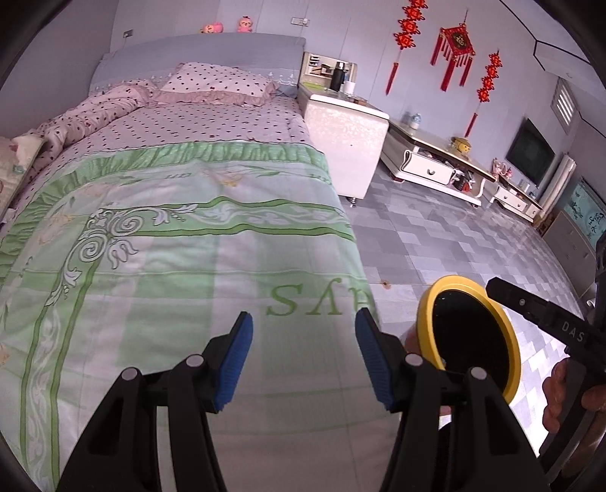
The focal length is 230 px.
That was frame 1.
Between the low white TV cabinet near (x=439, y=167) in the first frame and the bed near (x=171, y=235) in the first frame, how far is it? 7.1 feet
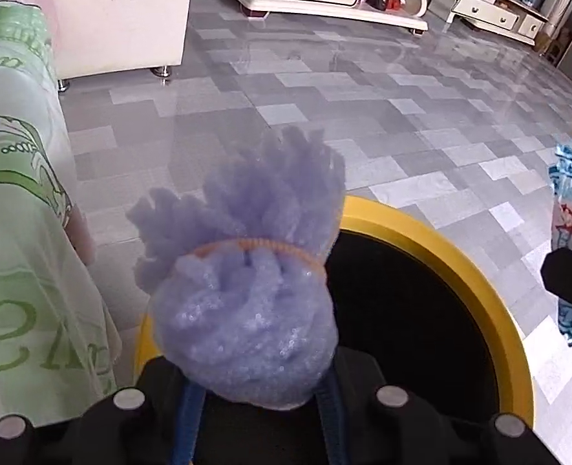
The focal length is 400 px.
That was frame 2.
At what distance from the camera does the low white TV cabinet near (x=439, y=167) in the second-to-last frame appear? 5.7 feet
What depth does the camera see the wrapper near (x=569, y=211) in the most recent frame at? 0.4 feet
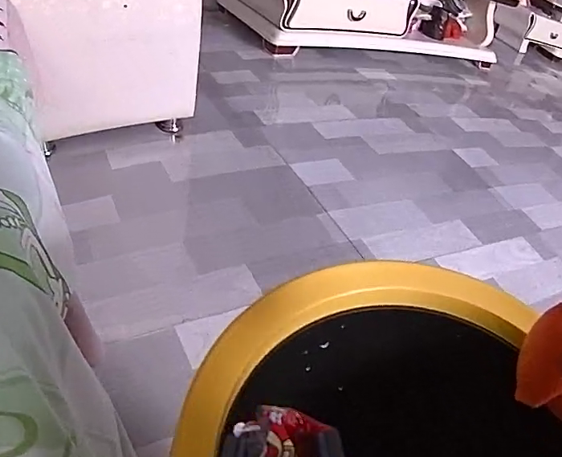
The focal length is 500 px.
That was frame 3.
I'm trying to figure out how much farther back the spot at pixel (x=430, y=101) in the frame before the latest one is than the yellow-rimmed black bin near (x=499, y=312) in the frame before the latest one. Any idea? 4.4 feet
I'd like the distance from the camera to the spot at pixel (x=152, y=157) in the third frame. 4.0 feet
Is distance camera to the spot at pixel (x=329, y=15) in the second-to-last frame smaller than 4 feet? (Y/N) N
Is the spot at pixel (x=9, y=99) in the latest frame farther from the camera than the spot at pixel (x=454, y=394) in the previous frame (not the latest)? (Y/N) Y
